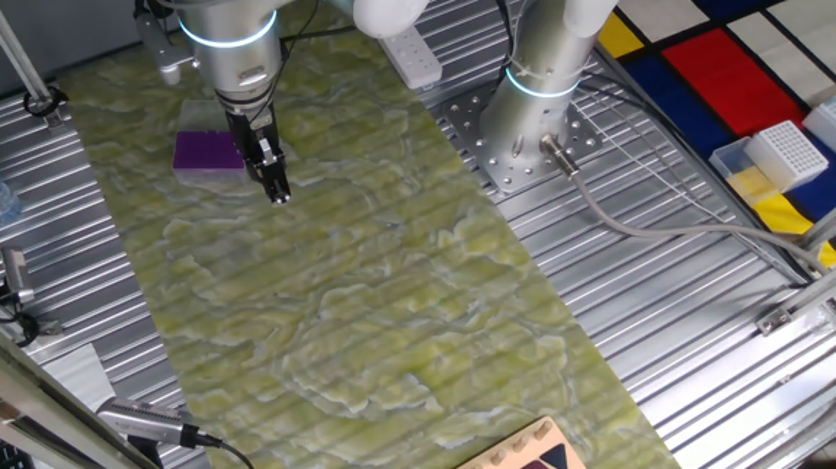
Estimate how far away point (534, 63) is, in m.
1.030
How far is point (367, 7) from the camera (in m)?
0.619
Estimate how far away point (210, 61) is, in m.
0.708
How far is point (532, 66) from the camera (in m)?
1.036
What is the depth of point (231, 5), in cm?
63.8
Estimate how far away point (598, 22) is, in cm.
96.0
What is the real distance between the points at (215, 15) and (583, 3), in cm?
51.2
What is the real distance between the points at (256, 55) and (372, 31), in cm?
13.8
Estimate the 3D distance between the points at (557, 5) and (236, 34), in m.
0.485
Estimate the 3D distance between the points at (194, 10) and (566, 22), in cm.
54.3
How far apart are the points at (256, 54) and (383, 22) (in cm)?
15.0
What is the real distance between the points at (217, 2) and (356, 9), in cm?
13.2
